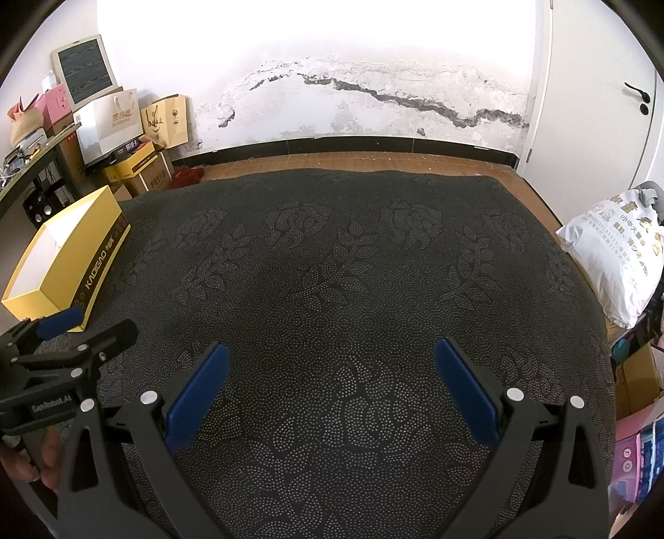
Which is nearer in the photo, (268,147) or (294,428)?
(294,428)

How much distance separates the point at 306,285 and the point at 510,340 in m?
0.235

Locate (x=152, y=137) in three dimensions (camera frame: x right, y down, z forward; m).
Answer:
(-1.176, -0.880, 1.171)

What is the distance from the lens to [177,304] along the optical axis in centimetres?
26.9

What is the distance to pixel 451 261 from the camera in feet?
0.955

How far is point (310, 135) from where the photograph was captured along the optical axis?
4.668 feet

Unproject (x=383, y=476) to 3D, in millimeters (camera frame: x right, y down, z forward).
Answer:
(40, 163, 151)

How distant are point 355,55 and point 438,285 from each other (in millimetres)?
1424

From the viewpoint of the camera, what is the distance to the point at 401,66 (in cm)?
104.9

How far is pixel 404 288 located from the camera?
26.9cm

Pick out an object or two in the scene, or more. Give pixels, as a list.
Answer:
- white door (601, 104)
- white printed sack (614, 257)

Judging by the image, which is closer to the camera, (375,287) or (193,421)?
(193,421)

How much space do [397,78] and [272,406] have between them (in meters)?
1.589

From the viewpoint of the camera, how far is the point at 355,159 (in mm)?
1415

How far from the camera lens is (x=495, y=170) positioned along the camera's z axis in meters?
1.357

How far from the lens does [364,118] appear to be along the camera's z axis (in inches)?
52.27

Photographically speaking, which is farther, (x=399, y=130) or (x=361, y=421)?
(x=399, y=130)

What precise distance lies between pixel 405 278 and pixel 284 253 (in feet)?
0.491
